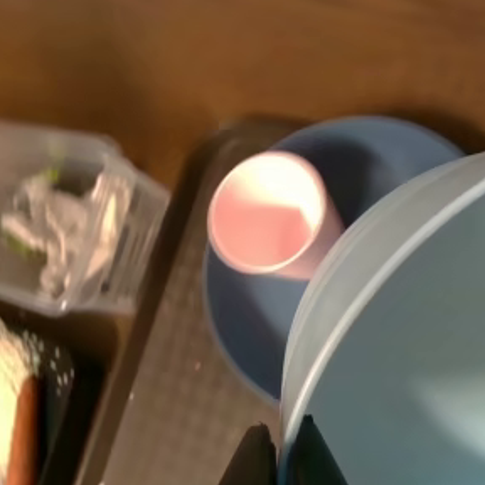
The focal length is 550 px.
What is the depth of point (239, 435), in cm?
41.4
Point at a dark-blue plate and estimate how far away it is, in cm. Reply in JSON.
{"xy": [367, 152], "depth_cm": 39.1}
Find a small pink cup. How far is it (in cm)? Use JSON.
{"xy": [275, 219], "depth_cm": 34.3}
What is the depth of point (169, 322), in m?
0.458
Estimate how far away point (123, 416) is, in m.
0.457
